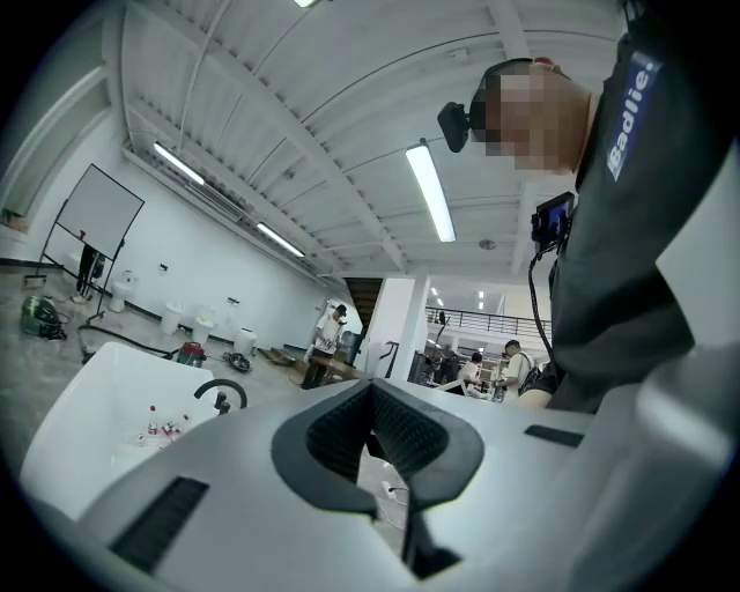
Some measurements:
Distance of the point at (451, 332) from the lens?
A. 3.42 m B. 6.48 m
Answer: B
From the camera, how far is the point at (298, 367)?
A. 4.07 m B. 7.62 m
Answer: A
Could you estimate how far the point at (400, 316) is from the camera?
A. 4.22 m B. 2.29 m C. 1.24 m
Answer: A
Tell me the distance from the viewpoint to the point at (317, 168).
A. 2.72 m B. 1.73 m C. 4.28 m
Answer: B
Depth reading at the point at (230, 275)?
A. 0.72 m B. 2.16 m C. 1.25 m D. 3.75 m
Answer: D
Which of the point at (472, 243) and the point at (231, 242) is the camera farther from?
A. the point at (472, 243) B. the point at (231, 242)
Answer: B
